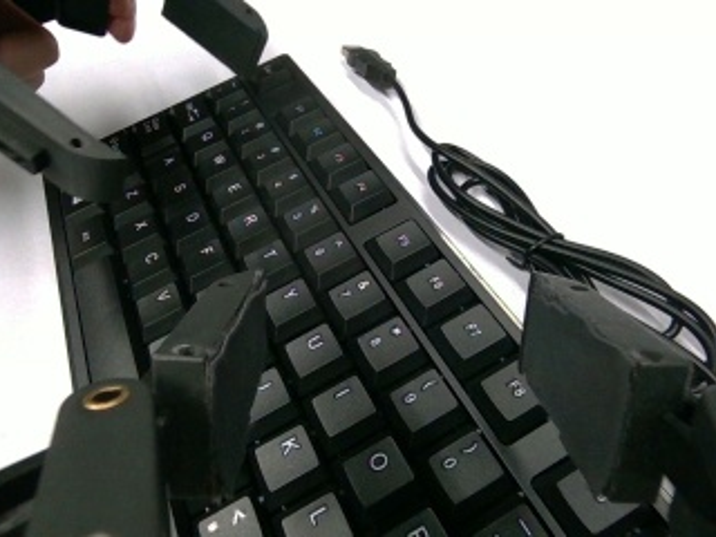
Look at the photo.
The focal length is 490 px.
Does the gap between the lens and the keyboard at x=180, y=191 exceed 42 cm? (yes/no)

no

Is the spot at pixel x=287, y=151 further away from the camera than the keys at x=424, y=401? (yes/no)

yes

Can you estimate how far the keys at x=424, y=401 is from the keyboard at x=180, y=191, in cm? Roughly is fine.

13

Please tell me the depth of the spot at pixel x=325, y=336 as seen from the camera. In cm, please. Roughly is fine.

14

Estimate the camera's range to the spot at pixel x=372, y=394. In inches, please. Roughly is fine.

5

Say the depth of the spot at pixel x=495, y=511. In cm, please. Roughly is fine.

11

